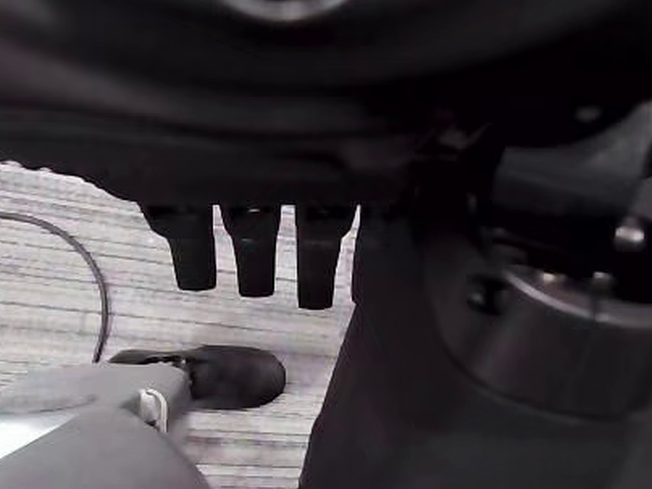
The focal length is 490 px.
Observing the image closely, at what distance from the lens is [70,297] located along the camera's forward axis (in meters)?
0.496

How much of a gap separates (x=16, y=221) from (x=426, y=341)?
548 millimetres

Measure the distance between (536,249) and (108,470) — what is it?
0.277 ft

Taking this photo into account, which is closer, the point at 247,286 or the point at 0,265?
the point at 247,286

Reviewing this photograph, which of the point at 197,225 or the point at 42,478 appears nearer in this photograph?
the point at 42,478

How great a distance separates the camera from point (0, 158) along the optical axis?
0.069 metres

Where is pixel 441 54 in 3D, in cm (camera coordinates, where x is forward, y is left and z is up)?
(5.0, -1.1, 1.8)

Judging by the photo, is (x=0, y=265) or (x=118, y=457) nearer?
(x=118, y=457)

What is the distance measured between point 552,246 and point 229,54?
0.041m

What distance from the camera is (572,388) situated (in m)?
0.055

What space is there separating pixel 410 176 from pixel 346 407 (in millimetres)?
36

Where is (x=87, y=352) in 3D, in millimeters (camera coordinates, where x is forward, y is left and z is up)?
(490, 247, -112)

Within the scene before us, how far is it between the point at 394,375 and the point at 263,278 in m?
0.141

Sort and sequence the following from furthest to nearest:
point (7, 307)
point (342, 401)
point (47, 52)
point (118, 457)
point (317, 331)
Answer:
point (317, 331), point (7, 307), point (118, 457), point (342, 401), point (47, 52)

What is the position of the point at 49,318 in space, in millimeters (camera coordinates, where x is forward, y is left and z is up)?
(487, 283, -76)

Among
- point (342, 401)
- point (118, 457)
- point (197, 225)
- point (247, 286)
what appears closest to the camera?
point (342, 401)

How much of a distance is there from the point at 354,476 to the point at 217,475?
56.2cm

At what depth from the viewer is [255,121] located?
5.7cm

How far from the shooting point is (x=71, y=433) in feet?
0.378

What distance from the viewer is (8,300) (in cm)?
48.1

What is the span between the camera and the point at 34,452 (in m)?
0.100

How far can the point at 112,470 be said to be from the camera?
0.089m

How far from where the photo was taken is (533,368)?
5.6 centimetres
